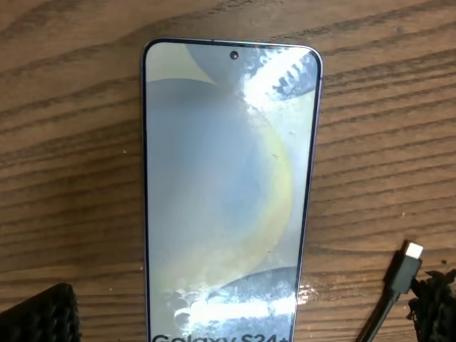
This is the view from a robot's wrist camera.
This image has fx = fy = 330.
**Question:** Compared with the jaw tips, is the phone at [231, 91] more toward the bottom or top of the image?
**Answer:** top

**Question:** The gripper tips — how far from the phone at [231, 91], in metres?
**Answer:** 0.085

